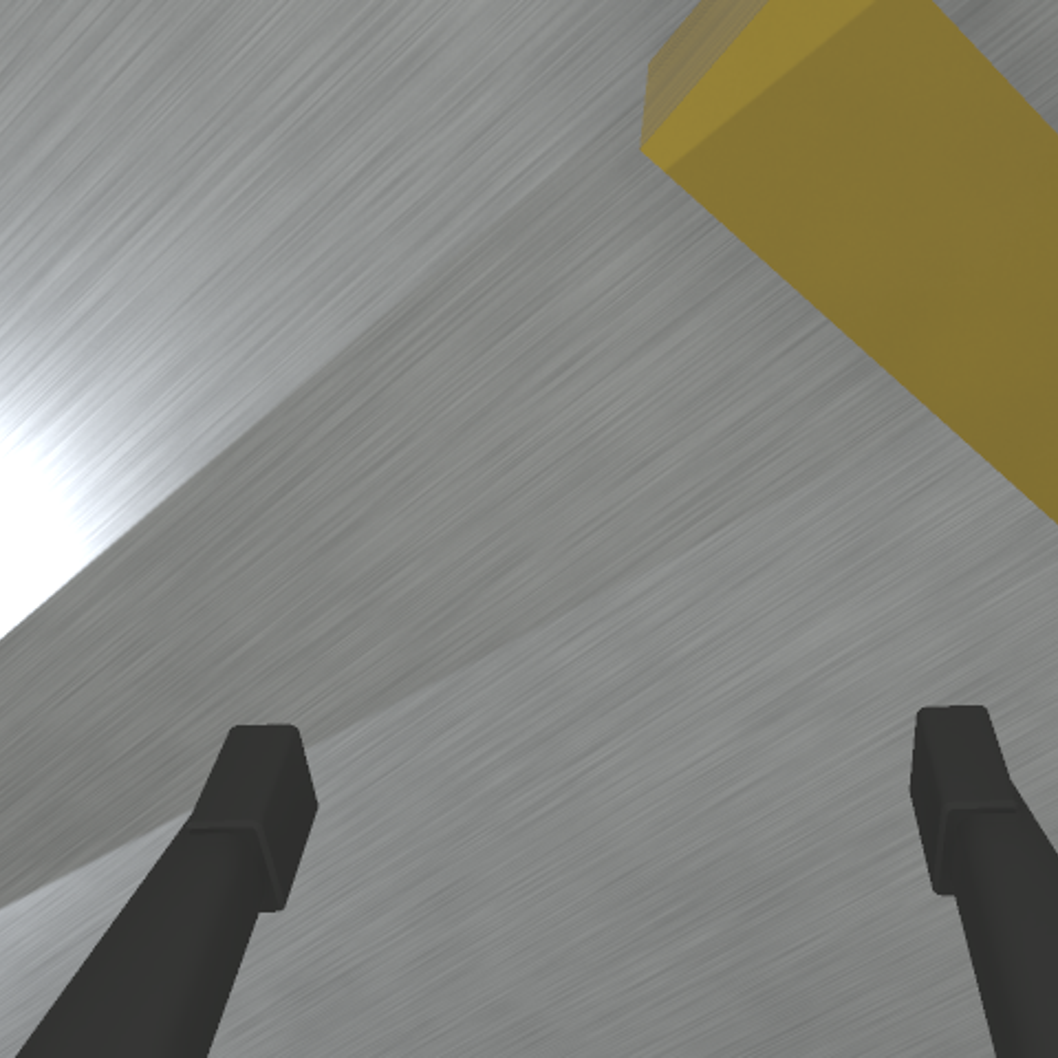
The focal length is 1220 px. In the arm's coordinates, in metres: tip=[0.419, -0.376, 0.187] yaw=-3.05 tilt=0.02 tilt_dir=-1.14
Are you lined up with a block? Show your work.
Block: pixel (944, 234)
Spot straight below the gripper: (643, 268)
Error right in the picture: about 0.053 m
Error up in the picture: about 0.029 m
Picture right, in the arm's axes = (cos(yaw), sin(yaw)) = (cos(-3.05), sin(-3.05)) = (-0.996, -0.091)
Picture up, in the arm's axes = (-sin(yaw), cos(yaw)) = (0.091, -0.996)
Move = error right * picture right + error up * picture up = 0.053 * (-0.996, -0.091) + 0.029 * (0.091, -0.996) = (-0.050, -0.034) m
New position = tip + move = (0.419, -0.376) + (-0.050, -0.034) = (0.369, -0.410) m
Length of the move = sqrt((-0.050)^2 + (-0.034)^2) = 0.060 m
Lined up (within 0.02 m)? 0.060 >= 0.02, so no
